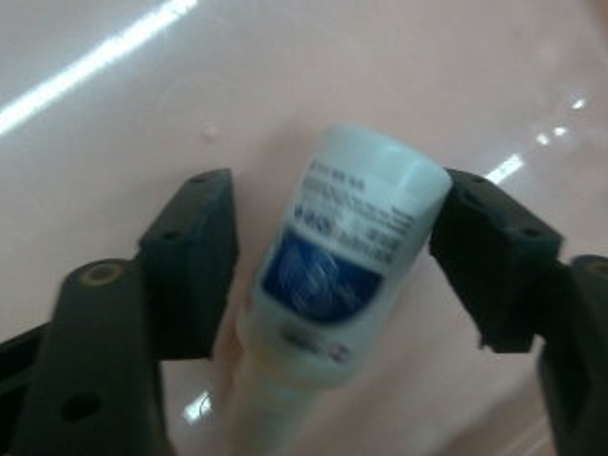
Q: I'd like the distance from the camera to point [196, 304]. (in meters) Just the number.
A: 0.071
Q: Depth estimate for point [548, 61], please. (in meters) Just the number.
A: 0.107
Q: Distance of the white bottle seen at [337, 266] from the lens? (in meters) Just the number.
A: 0.083
